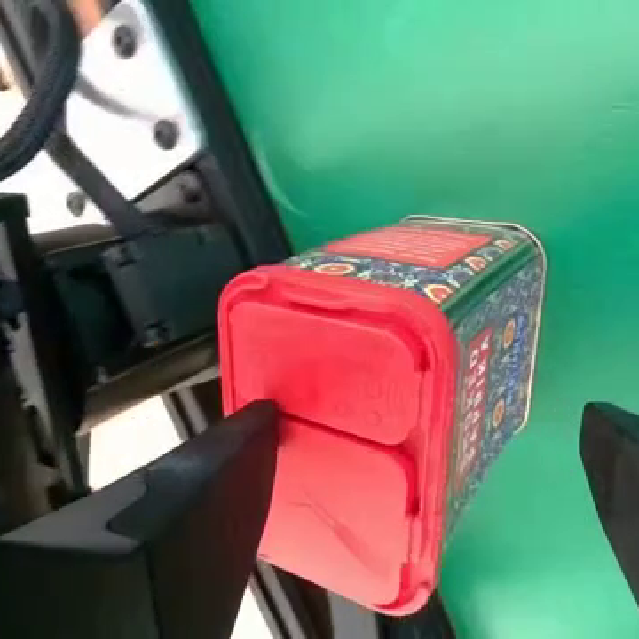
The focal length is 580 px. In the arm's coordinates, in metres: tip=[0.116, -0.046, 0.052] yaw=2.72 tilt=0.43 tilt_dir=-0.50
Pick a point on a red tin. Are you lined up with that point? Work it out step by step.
Red tin: pixel (384, 400)
Going straight down, the gripper lands at: (415, 426)
Error right in the image ≈ -0.003 m
Error up in the image ≈ 0.009 m
Image right, in the arm's axes = (cos(yaw), sin(yaw)) = (cos(2.72), sin(2.72)) = (-0.912, 0.409)
Image up, in the arm's axes = (-sin(yaw), cos(yaw)) = (-0.409, -0.912)
Move = error right × image right + error up × image up = -0.003 × (-0.912, 0.409) + 0.009 × (-0.409, -0.912) = (-0.001, -0.009) m
Target = tip + move = (0.116, -0.046) + (-0.001, -0.009) = (0.115, -0.055) m
Length of the move = √((-0.001)² + (-0.009)²) = 0.009 m
Lined up (within 0.02 m)? 0.009 < 0.02, so yes
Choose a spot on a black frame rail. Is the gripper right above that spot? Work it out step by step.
Black frame rail: pixel (206, 107)
Going straight down, the gripper lands at: (415, 426)
Error right in the image ≈ -0.094 m
Error up in the image ≈ 0.062 m
Image right, in the arm's axes = (cos(yaw), sin(yaw)) = (cos(2.72), sin(2.72)) = (-0.912, 0.409)
Image up, in the arm's axes = (-sin(yaw), cos(yaw)) = (-0.409, -0.912)
Move = error right × image right + error up × image up = -0.094 × (-0.912, 0.409) + 0.062 × (-0.409, -0.912) = (0.060, -0.095) m
Target = tip + move = (0.116, -0.046) + (0.060, -0.095) = (0.176, -0.141) m
Length of the move = √(0.060² + (-0.095)²) = 0.112 m
Lined up (within 0.02 m)? 0.112 ≥ 0.02, so no
